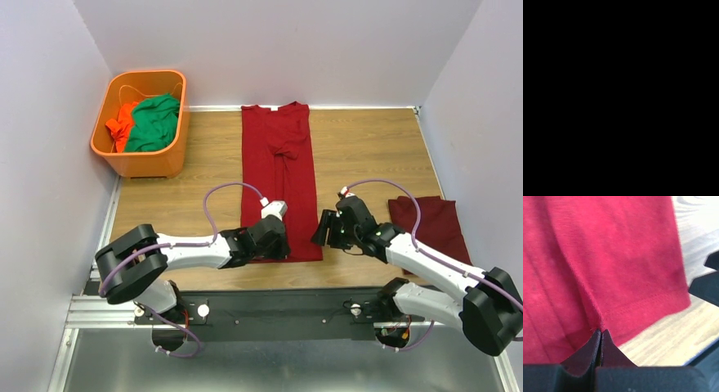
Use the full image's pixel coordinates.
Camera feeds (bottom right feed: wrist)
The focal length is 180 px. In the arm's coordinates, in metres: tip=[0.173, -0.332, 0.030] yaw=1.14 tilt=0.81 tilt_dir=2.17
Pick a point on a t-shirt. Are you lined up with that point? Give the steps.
T-shirt: pixel (576, 266)
Spot straight below the gripper: (596, 330)
Offset right in the picture ≈ -0.016 m
Offset up in the picture ≈ 0.053 m
Picture right, in the arm's axes = (cos(yaw), sin(yaw)) = (cos(1.14), sin(1.14)) = (0.418, 0.909)
Picture up, in the arm's axes = (-sin(yaw), cos(yaw)) = (-0.909, 0.418)
Move = offset right · picture right + offset up · picture up = -0.016 · (0.418, 0.909) + 0.053 · (-0.909, 0.418) = (-0.055, 0.008) m
Goal = tip + move = (0.173, -0.332) + (-0.055, 0.008) = (0.118, -0.324) m
Distance to move = √((-0.055)² + 0.008²) = 0.056 m
Lined up (within 0.02 m)? 0.056 ≥ 0.02, so no
